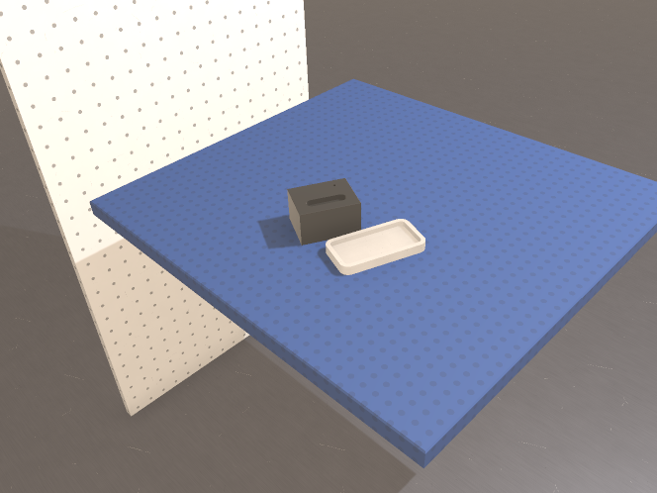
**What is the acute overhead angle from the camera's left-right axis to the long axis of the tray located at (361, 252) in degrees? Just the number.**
24

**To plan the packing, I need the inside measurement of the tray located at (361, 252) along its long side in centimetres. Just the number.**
12

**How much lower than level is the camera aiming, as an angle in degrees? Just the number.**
37

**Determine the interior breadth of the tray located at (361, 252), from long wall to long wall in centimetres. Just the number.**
6

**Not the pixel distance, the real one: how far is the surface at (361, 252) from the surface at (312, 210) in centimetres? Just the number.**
9

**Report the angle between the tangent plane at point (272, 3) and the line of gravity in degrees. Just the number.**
0

